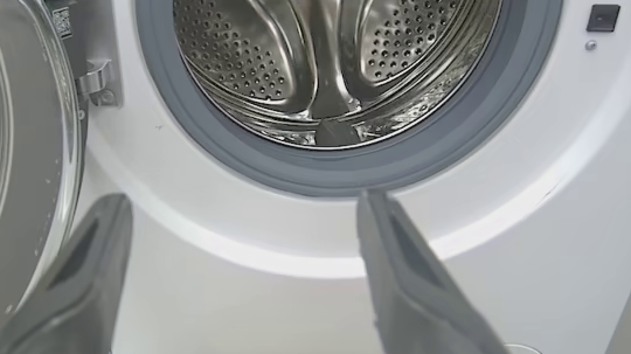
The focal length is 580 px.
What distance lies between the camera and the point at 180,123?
501 millimetres

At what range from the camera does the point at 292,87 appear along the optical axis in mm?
878

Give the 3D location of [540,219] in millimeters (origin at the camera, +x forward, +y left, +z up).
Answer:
(549, -205, -39)

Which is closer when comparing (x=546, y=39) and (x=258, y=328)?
(x=546, y=39)

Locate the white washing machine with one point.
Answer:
(622, 155)

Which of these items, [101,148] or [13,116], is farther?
[101,148]

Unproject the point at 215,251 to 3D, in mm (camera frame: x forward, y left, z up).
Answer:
(545, 98, -73)

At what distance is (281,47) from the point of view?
0.85 metres

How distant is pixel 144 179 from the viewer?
0.52 m

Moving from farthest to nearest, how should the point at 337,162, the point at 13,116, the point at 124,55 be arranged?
1. the point at 337,162
2. the point at 124,55
3. the point at 13,116

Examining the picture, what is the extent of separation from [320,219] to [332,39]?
0.38 meters

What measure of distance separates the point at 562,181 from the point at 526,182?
0.100 ft

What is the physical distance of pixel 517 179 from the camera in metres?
0.55

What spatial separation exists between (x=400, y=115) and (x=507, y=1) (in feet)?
0.45

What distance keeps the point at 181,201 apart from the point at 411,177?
216mm

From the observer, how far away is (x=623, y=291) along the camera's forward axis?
1.967 feet

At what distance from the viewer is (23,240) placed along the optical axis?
1.143 ft

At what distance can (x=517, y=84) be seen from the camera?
0.51 meters
